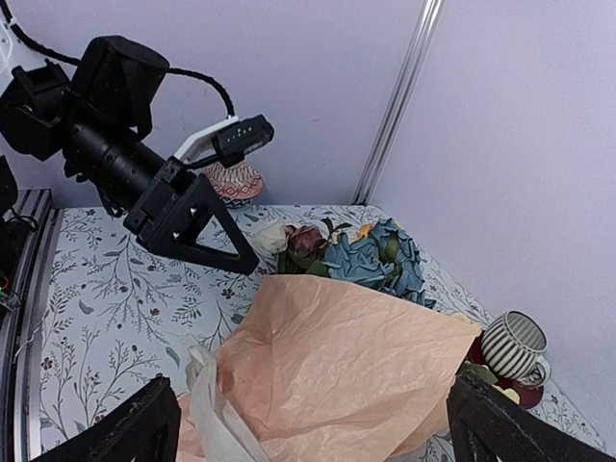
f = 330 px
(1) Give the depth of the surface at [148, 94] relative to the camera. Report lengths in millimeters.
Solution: 223 millimeters from the camera.
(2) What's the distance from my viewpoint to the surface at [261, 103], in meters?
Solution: Looks like 0.605 meters.
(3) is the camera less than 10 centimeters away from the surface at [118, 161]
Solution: No.
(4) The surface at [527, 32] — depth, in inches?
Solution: Roughly 17.2 inches.
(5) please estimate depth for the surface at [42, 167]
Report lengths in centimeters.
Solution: Looks like 46.3 centimeters.
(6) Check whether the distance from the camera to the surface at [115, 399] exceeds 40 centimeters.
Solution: No.
